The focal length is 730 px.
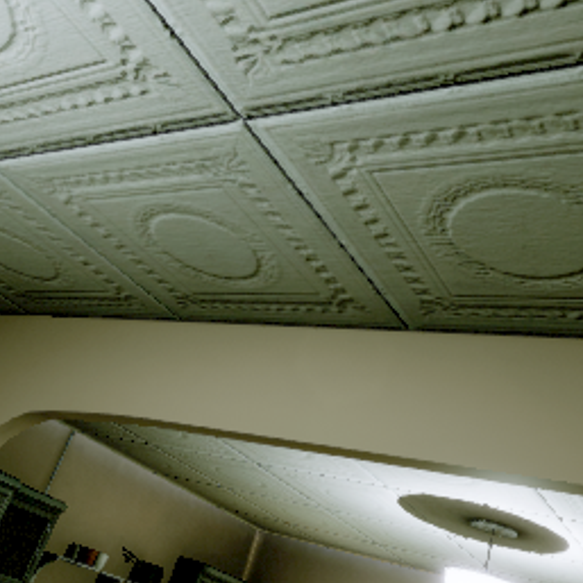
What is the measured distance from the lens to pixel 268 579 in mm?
7656

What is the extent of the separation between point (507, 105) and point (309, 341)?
1342mm

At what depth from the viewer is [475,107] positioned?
1371 millimetres

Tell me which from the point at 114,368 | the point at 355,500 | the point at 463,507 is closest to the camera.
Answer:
the point at 114,368

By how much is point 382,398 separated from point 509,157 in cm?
101

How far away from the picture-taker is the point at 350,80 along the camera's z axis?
141cm

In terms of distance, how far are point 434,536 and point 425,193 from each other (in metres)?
4.11

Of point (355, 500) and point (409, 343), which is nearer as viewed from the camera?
point (409, 343)

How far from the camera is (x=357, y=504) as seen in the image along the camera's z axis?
5.05 meters

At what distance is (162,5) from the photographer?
1400mm

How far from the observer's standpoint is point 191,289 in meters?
2.59

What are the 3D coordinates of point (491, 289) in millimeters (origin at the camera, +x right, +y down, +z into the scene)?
(538, -6, 1936)

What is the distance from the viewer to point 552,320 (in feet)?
6.50

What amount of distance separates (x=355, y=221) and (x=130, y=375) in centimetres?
143

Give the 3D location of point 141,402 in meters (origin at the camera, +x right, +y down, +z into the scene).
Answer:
(-0.57, 0.43, 2.80)

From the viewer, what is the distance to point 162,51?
4.97 ft

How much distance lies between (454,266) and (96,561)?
503cm

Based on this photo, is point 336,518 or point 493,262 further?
point 336,518

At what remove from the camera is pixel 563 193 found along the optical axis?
1505 mm

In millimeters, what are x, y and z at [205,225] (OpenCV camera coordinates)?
(-250, -193, 2135)

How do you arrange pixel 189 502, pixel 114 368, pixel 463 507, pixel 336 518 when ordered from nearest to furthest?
1. pixel 114 368
2. pixel 463 507
3. pixel 336 518
4. pixel 189 502

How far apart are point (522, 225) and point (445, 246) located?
23cm

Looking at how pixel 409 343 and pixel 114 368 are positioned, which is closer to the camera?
pixel 409 343
